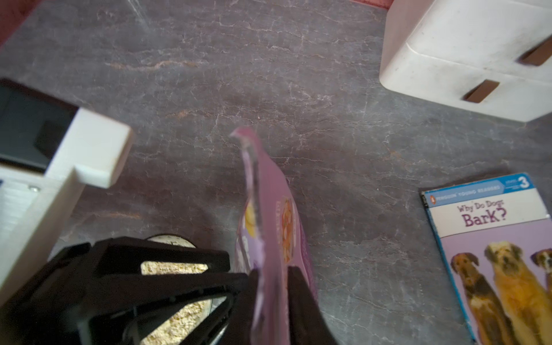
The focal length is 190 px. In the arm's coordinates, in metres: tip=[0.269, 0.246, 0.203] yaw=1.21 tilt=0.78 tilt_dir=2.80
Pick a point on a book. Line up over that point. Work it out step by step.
Book: pixel (489, 217)
Where the gripper would land: (273, 279)
Error right in the image ≈ 0.310 m
Error up in the image ≈ 0.048 m
Image right, in the arm's axes = (cos(yaw), sin(yaw)) = (cos(1.21), sin(1.21)) = (0.353, 0.936)
Image up, in the arm's axes = (-sin(yaw), cos(yaw)) = (-0.936, 0.353)
Move = error right · image right + error up · image up = 0.310 · (0.353, 0.936) + 0.048 · (-0.936, 0.353) = (0.065, 0.307) m
Goal = tip + move = (0.269, 0.246) + (0.065, 0.307) = (0.334, 0.553) m
Length of the move = √(0.065² + 0.307²) = 0.314 m
Lined up already (within 0.02 m)? 0.314 ≥ 0.02, so no
